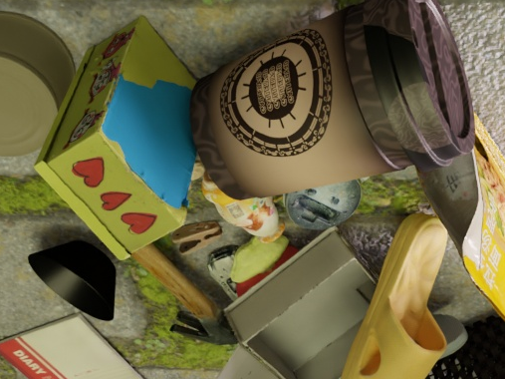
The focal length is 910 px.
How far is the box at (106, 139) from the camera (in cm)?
84.1
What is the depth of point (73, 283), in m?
1.062
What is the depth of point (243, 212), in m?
0.969
